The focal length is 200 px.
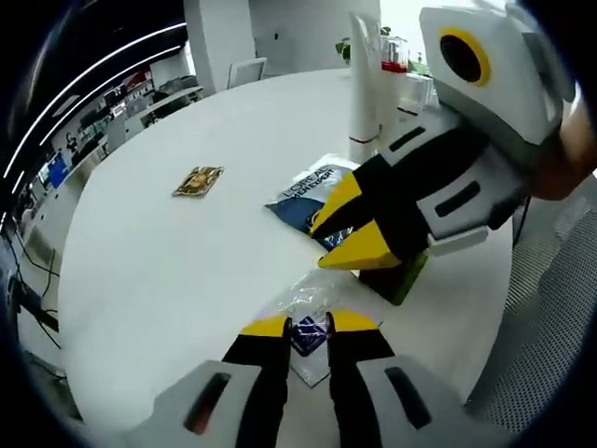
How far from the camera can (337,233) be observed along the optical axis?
0.17 metres

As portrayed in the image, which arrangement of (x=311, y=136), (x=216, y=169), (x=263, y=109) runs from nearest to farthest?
(x=216, y=169) → (x=311, y=136) → (x=263, y=109)

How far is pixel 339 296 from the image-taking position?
133 mm

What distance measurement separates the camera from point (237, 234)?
17.7cm

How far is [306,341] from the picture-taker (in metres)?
0.11

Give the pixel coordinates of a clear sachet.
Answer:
[312, 318]

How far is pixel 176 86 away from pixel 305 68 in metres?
2.30

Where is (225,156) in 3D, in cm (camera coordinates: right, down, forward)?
(-12.2, -10.5, 28.1)

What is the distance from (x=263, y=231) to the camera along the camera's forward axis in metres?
0.18

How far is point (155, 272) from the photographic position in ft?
0.50

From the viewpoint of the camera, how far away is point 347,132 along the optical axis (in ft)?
1.00

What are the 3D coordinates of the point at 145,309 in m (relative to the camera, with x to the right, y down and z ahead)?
(-0.148, 0.081, 0.127)

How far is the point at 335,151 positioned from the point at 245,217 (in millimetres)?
155

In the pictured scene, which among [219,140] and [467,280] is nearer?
[467,280]

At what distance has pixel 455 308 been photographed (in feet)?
0.36

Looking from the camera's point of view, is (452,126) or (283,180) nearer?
(452,126)

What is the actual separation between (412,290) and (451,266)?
49 millimetres

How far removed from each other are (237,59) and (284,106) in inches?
105.18
